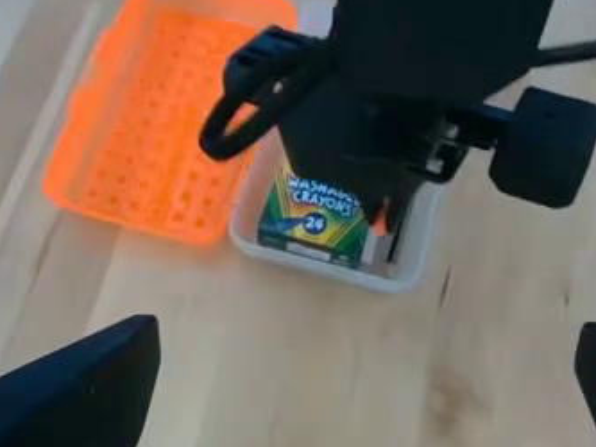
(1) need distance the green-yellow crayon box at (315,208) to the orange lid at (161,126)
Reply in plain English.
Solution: I'd say 0.151 m.
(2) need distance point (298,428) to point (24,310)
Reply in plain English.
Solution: I'd say 0.207 m.
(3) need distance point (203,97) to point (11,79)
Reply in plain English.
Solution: I'd say 0.159 m.
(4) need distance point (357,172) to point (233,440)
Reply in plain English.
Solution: I'd say 0.224 m.
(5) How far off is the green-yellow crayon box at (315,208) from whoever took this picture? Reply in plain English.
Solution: Close to 0.389 m.
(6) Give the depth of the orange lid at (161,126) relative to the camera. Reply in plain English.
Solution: Somewhere near 0.457 m.
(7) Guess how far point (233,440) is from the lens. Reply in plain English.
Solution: The camera is 0.373 m from point (233,440).
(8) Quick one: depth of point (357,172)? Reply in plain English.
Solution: Roughly 0.233 m.
